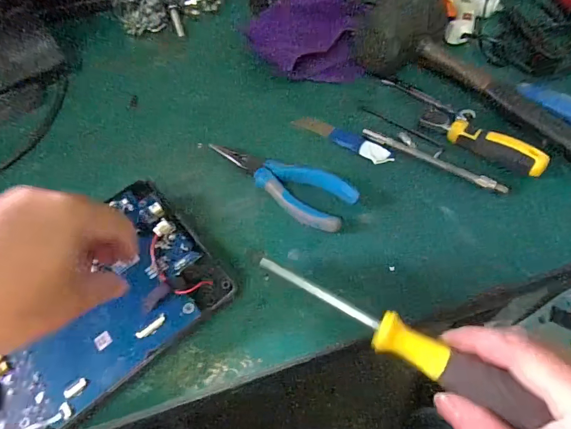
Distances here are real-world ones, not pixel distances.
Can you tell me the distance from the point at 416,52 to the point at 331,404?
0.445 meters

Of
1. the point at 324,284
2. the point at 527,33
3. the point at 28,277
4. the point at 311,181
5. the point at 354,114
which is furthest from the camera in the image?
the point at 527,33

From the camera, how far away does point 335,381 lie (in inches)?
20.23

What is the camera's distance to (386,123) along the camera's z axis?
0.393 meters

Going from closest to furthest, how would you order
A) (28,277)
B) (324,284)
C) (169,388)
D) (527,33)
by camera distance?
(28,277) → (169,388) → (324,284) → (527,33)

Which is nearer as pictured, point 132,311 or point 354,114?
point 132,311

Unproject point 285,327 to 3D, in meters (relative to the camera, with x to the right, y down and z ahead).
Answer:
(0.000, 0.086, 0.291)

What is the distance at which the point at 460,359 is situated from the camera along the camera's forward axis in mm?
212

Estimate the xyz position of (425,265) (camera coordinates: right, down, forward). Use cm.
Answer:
(11.2, 4.1, 30.2)

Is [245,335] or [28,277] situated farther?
[245,335]

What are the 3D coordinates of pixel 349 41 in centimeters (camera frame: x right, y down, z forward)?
(7.3, -19.6, 43.1)

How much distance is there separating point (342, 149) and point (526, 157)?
0.162m

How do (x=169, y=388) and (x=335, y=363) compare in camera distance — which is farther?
(x=335, y=363)

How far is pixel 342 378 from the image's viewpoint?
0.514 m

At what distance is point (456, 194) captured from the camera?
0.345 metres

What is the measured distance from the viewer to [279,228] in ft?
1.100

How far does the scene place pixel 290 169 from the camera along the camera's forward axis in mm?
350

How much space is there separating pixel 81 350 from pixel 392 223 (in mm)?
259

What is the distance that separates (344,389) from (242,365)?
288mm

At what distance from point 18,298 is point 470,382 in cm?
23.0

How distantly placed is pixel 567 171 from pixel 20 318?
404 mm

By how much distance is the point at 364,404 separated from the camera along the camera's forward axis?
0.495m

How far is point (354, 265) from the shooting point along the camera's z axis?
31.1 cm
